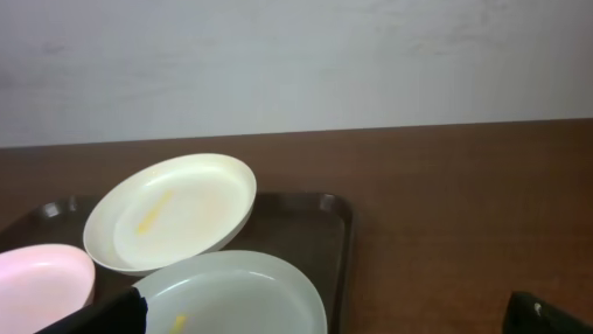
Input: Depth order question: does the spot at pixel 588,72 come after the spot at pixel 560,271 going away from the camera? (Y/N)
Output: Y
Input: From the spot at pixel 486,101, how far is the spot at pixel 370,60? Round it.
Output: 19 centimetres
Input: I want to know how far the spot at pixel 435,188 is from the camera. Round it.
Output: 43 centimetres
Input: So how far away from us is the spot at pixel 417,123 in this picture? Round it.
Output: 60 centimetres
